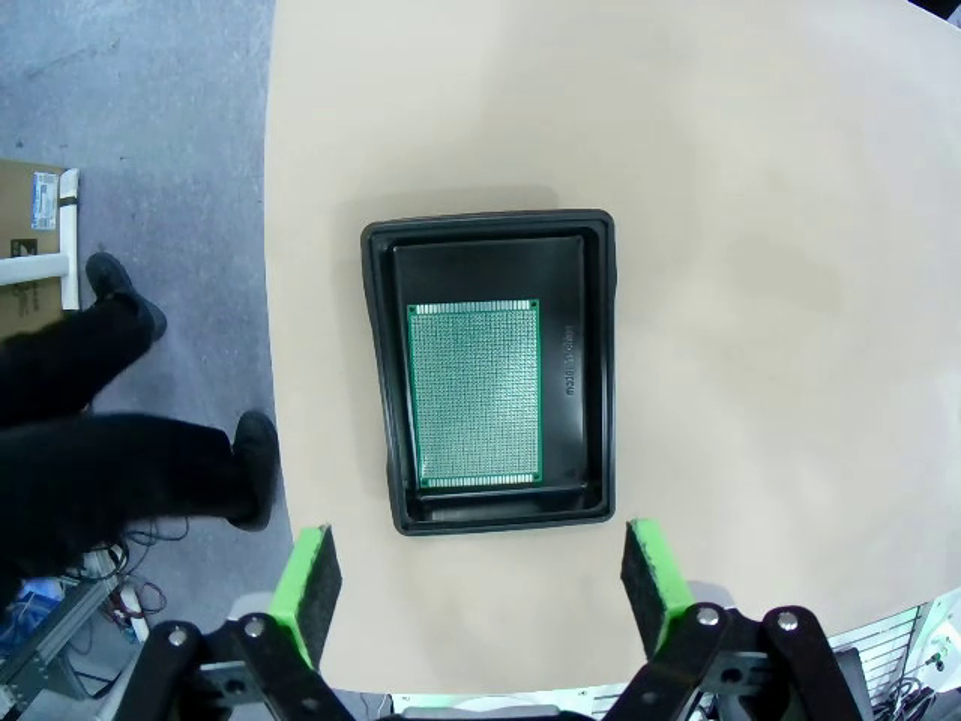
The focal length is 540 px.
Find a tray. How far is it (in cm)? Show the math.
Pixel: (598, 376)
Edges: (380, 379), (612, 364)
Apparent span = √((612 - 380)² + (379 - 364)²) = 232 px
Physical span ≈ 13.1 cm
Depth = focal length · physical span / apparent span = 540 · 13.1 / 232 = 30.5 cm
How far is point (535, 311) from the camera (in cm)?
32.0
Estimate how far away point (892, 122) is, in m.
0.30
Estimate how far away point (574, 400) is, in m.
0.34
